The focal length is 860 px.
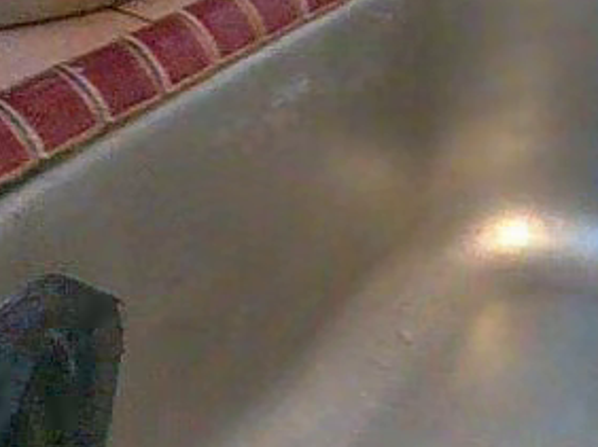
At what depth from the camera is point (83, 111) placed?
199 millimetres

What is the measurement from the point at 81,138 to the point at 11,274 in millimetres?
35

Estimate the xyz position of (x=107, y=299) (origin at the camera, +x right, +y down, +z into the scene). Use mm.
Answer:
(-22, 9, 98)

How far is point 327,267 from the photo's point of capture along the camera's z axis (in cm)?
28.9

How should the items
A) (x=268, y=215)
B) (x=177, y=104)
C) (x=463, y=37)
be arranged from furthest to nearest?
(x=463, y=37)
(x=268, y=215)
(x=177, y=104)

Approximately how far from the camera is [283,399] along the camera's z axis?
29.0 centimetres

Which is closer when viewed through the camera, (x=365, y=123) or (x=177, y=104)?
(x=177, y=104)

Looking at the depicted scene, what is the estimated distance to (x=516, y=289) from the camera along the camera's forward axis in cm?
32.3

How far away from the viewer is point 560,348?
30.6cm

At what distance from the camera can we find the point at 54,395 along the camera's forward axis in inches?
3.03

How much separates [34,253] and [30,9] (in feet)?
0.214

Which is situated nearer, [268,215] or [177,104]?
[177,104]

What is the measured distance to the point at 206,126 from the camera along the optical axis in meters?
0.228

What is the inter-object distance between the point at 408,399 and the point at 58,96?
0.168 meters

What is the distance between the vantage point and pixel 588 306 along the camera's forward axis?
31.6 cm

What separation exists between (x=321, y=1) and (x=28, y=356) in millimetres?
196

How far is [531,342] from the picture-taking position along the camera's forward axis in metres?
0.310

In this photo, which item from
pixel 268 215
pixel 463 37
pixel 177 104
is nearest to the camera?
pixel 177 104

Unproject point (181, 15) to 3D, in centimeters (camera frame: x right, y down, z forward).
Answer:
(-3.1, -5.4, 22.5)

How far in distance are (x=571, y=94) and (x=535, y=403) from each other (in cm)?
11.5

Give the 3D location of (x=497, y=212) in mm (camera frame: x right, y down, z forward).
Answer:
(77, -4, 330)

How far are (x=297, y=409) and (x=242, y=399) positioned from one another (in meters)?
0.028

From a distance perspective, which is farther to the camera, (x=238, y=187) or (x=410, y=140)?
(x=410, y=140)
